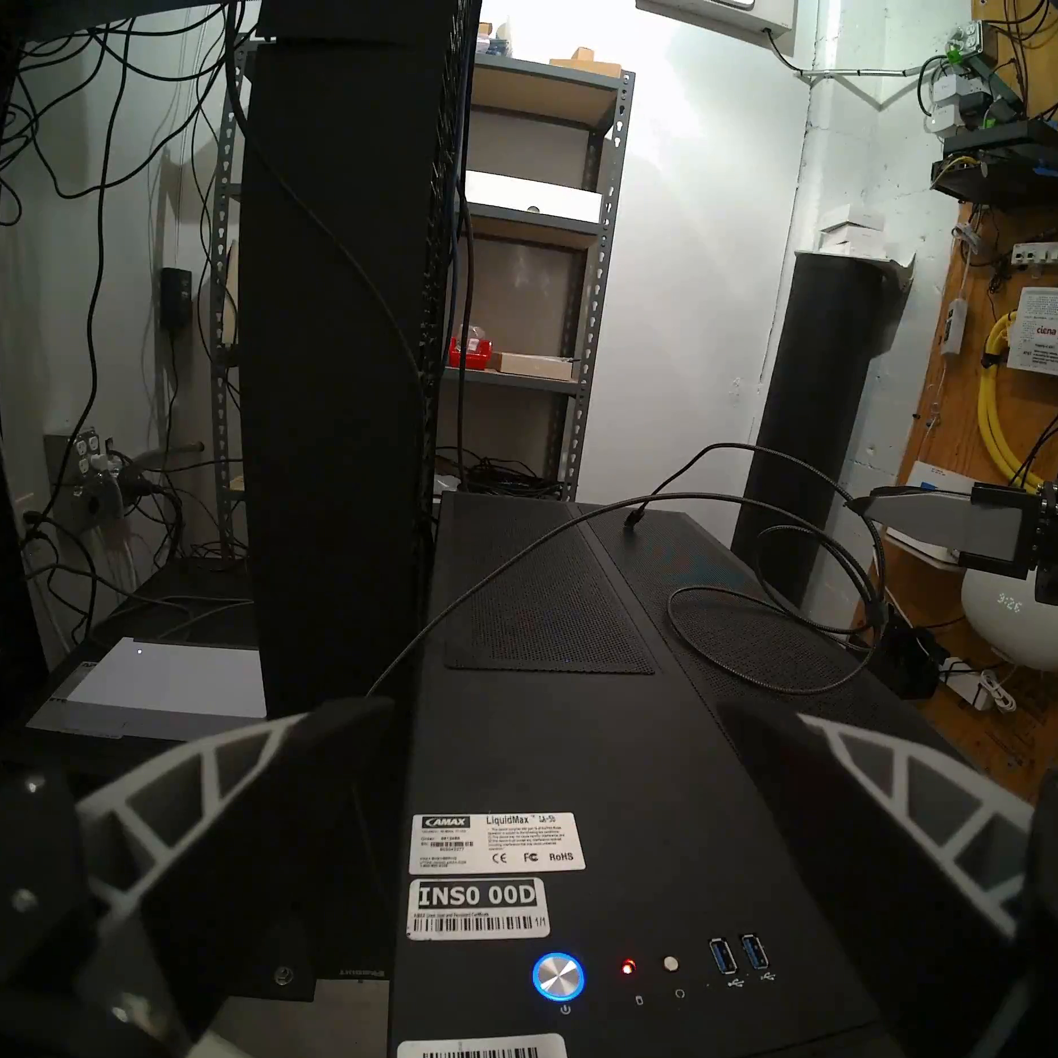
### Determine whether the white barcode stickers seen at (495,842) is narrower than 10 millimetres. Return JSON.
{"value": false}

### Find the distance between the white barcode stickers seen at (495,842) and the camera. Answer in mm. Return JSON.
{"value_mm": 222}

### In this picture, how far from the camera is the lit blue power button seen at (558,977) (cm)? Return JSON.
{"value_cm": 17.2}

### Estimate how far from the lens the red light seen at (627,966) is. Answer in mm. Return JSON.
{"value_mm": 178}

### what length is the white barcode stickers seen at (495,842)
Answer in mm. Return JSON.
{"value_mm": 70}

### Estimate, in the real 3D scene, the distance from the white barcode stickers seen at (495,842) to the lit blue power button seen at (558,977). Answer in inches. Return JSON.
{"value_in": 2.4}

